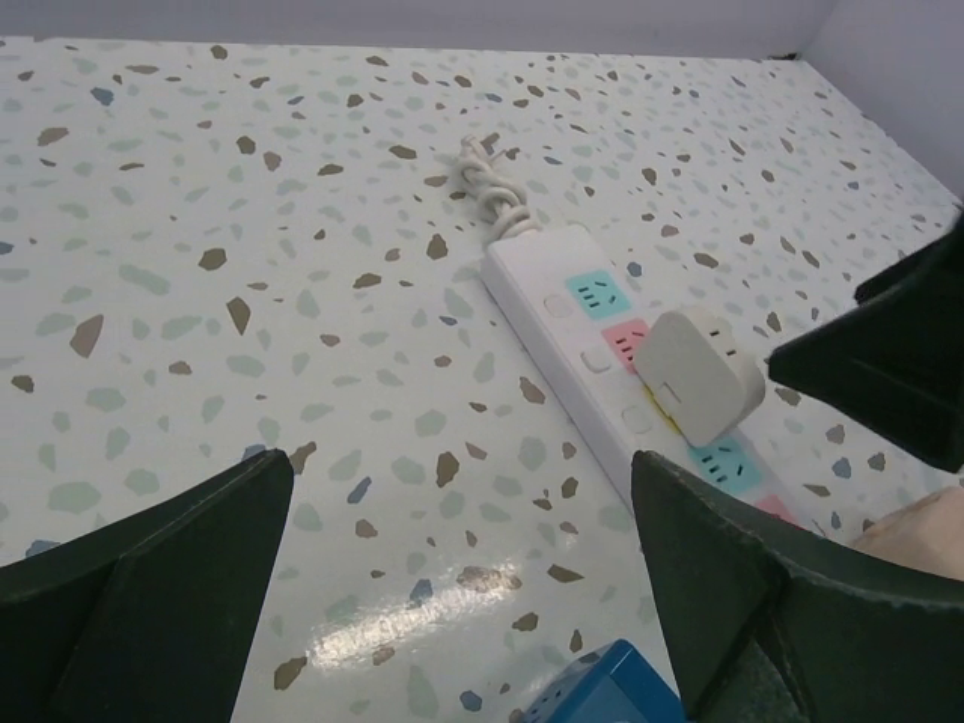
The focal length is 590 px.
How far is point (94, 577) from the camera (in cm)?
7.4
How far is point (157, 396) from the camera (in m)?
0.291
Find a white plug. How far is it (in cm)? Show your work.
Pixel: (701, 377)
Edge pixels: (659, 319), (737, 422)
Apparent size = √((737 − 659)² + (422 − 319)²) = 129 px
Real size ≈ 6.5 cm
Distance from the camera = focal length × real size ÷ apparent size = 590 × 6.5 ÷ 129 = 29.7 cm
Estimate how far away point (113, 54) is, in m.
0.433
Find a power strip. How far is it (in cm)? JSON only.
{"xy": [577, 320], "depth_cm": 35.0}
